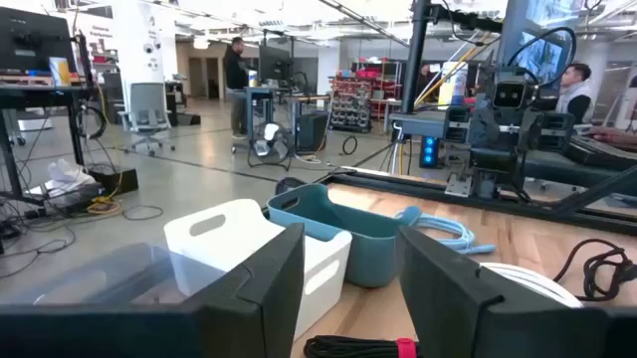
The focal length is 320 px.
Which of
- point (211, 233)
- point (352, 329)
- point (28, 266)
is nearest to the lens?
point (352, 329)

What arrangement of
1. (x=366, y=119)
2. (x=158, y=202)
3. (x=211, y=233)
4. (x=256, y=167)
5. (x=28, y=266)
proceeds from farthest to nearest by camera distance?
(x=366, y=119) > (x=256, y=167) > (x=158, y=202) > (x=28, y=266) > (x=211, y=233)

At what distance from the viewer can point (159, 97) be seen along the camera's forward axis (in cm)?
404.3

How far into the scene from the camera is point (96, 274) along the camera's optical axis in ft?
1.042

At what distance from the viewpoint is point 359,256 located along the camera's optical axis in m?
0.388

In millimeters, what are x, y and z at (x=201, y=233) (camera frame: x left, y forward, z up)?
(159, 427, -68)

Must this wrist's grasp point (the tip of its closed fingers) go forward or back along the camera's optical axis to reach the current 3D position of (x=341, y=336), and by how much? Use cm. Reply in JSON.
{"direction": "forward", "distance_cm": 18.8}

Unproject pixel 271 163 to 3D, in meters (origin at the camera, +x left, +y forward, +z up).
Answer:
(0.538, 3.465, 0.201)

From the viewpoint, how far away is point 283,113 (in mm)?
4338

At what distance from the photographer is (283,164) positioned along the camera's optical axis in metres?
3.414

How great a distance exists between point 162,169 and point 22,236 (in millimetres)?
1390

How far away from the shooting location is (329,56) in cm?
490.5

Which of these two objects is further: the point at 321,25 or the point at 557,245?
the point at 321,25

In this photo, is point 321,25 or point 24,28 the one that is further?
point 321,25

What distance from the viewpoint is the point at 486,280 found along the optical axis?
0.067 meters

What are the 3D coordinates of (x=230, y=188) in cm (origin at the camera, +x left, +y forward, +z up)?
(81.0, 287.3, -5.5)

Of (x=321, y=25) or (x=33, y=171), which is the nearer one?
(x=33, y=171)

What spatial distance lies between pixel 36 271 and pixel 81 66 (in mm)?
1662

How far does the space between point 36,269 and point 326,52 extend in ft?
14.122

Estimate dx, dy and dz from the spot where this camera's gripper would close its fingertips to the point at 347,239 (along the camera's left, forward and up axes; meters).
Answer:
(-0.020, 0.253, -0.045)

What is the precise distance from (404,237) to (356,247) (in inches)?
11.82

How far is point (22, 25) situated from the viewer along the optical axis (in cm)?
215.3

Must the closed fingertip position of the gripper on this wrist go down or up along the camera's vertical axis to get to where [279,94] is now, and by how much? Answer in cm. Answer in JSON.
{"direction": "up", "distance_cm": 117.0}

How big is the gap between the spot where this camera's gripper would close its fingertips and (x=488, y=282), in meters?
0.050

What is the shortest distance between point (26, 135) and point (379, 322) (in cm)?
464.5

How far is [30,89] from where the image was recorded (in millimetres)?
2238

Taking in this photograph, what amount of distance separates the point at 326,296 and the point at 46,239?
2608mm
